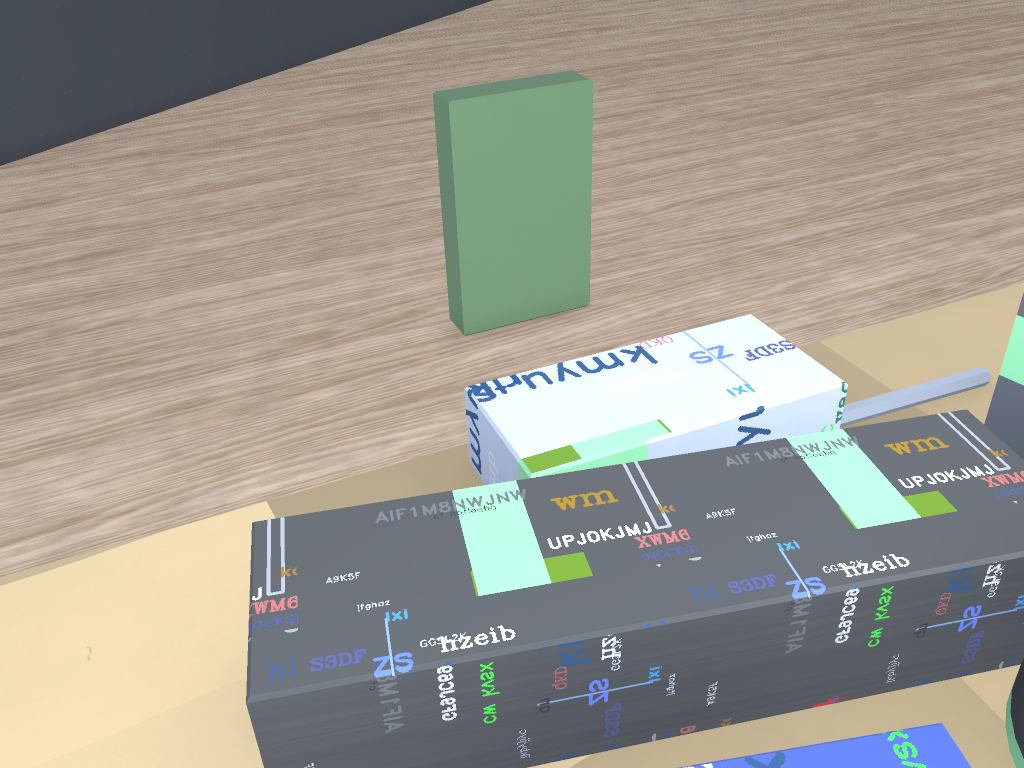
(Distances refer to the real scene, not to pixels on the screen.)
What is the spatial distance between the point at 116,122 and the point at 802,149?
2017mm

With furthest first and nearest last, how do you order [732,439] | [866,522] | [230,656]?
[732,439]
[230,656]
[866,522]

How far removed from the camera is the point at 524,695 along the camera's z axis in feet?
0.569

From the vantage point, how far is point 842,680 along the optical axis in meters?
0.192

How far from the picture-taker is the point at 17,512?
4.304ft

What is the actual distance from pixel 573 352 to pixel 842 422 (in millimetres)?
1360

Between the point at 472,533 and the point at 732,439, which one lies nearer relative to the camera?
the point at 472,533

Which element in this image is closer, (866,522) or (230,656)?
(866,522)

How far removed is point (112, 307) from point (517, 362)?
833 millimetres

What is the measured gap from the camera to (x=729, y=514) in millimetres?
195

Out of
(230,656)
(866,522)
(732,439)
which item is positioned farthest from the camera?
(732,439)

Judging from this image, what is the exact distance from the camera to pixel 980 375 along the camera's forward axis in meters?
0.292

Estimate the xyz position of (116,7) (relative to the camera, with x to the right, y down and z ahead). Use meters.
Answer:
(-1.162, -1.106, 2.736)

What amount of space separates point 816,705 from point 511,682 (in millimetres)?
69

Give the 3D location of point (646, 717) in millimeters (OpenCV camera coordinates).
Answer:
(27, 66, 185)

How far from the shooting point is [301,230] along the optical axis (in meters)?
2.126

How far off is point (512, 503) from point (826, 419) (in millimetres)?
104

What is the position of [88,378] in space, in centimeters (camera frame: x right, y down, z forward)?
(-73.2, -1.0, 161.0)

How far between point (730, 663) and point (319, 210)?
7.072 ft

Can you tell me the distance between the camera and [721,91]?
2.966 meters

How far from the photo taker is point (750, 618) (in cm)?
17.5

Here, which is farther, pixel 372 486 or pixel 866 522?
pixel 372 486

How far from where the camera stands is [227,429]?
4.817ft
